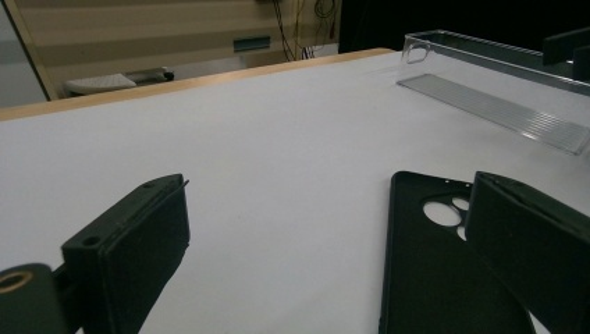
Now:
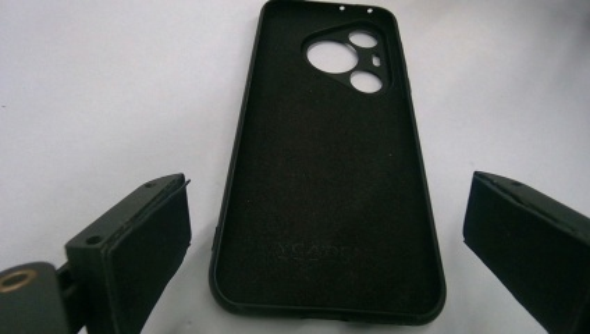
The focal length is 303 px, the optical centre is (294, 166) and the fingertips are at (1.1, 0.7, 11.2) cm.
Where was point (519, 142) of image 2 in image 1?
out of view
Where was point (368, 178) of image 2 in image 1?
[480, 306]
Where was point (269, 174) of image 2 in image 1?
[408, 290]
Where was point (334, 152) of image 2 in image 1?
[452, 282]
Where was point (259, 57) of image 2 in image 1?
[395, 208]
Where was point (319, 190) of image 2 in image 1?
[445, 307]
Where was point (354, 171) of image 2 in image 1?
[469, 299]
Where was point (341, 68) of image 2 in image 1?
[449, 223]
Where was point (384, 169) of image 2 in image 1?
[492, 300]
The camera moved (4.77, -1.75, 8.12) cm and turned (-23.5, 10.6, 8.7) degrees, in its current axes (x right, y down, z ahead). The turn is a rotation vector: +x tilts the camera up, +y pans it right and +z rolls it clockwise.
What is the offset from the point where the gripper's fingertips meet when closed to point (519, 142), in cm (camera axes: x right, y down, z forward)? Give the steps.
In image 1: out of view, so can't triangulate
Depth by eye ≈ 14.7 cm
Right of the camera ≈ 11.1 cm
Down from the camera ≈ -1.2 cm
From the fingertips = (right, down, depth) − fingertips = (11.1, -1.2, 14.7) − (1.1, 0.7, 11.2) = (10.0, -1.9, 3.5) cm
Would the fingertips close on that exact spot? no
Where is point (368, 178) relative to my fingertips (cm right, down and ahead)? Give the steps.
In image 1: (480, 306)
Lens distortion: small
Without the rotation = (480, 306) rotated by (23.5, -10.6, -8.7) degrees = (407, 147)
Disparity in x = 407 − 368 = 39 px
Pixels from centre = 407 − 294 = 113 px
Depth = (focal length × move right − pixels from centre × move ahead) ÷ disparity = (303 × 4.77 − 113 × 8.12) ÷ 39 = (1445.31 − 917.56) ÷ 39 = 527.75 ÷ 39 = 13.5 cm
Right of the camera = (x − centre x) × depth ÷ focal length = (368 − 294) × 13.5 ÷ 303 = 3.3 cm
Down from the camera = (y − centre y) × depth ÷ focal length = (178 − 166) × 13.5 ÷ 303 = 0.5 cm
From the fingertips = (right, down, depth) − fingertips = (3.3, 0.5, 13.5) − (1.1, 0.7, 11.2) = (2.2, -0.2, 2.3) cm
Would the fingertips close on that exact spot? no
